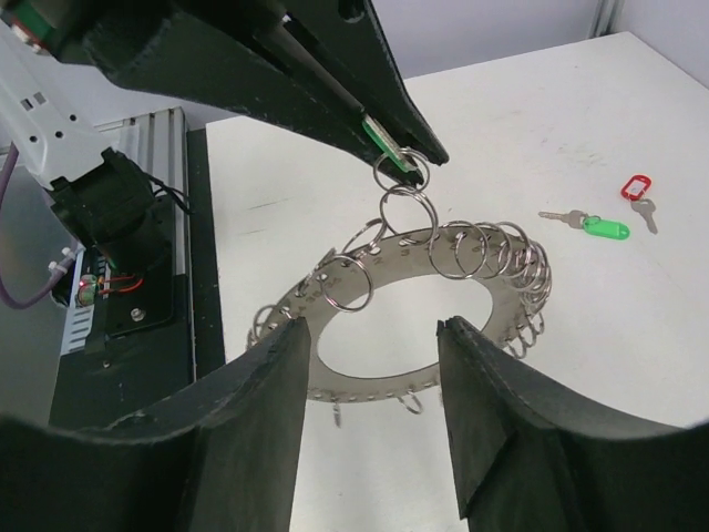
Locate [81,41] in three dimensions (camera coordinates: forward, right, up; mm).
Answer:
(98, -55, 45)

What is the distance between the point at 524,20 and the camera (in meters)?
0.773

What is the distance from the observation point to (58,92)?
1.395ft

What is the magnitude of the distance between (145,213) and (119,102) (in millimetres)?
321

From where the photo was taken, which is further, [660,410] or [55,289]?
[55,289]

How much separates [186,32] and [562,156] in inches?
22.86

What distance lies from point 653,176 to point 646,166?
18 mm

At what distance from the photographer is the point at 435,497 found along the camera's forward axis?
1.204ft

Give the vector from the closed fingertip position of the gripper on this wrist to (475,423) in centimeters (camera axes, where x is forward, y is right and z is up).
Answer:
(-5.3, 1.9, -1.3)

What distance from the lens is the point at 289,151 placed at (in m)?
0.654

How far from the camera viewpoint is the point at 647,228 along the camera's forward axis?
0.505 metres

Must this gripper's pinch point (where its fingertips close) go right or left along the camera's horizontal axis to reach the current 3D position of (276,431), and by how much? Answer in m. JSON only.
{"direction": "left", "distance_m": 0.022}

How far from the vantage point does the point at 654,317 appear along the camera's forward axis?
1.438 feet

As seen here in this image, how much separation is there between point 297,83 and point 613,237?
0.475m

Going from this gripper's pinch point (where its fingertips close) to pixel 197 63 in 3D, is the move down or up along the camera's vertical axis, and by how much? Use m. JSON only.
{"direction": "up", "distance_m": 0.064}

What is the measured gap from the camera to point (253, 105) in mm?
127

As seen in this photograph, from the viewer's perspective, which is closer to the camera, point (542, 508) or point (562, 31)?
point (542, 508)

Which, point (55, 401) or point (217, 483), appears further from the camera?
point (55, 401)

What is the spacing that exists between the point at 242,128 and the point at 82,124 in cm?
28.6

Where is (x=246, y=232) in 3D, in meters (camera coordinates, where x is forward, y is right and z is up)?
(0.567, -0.126, 0.039)

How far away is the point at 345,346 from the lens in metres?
0.459

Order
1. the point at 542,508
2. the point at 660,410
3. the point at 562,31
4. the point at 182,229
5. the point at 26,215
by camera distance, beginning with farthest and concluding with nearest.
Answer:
1. the point at 562,31
2. the point at 26,215
3. the point at 182,229
4. the point at 660,410
5. the point at 542,508

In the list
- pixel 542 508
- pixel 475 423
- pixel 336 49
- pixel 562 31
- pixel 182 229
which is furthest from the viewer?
pixel 562 31

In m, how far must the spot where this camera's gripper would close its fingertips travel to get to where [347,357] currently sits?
0.310

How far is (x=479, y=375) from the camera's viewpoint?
0.094 m

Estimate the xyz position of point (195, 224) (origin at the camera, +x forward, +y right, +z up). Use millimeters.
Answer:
(589, -192, 50)

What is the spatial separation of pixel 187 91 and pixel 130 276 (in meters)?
0.467
